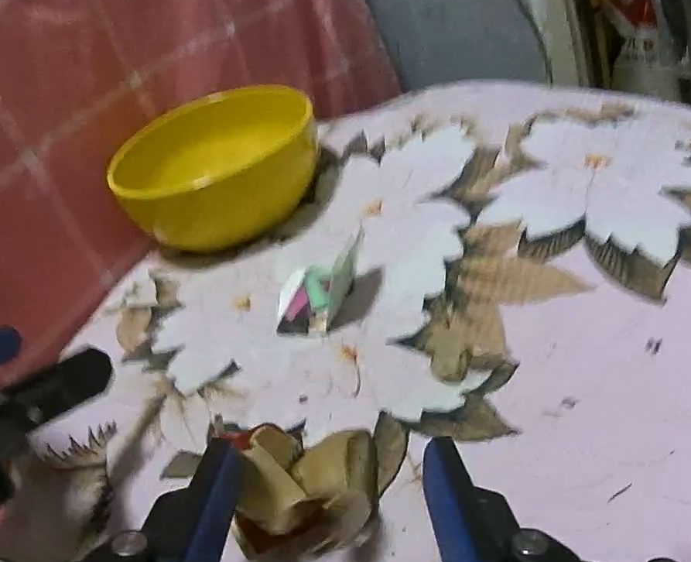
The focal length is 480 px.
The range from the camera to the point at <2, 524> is 167 mm.
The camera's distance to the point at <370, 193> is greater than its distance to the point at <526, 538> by 195 mm.
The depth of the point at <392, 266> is 219 mm.
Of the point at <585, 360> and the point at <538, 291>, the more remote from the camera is the point at <538, 291>.
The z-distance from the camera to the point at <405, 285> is 207 mm.
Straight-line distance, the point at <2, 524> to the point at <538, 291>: 269 mm.
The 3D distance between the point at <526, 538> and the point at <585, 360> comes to 85 mm.
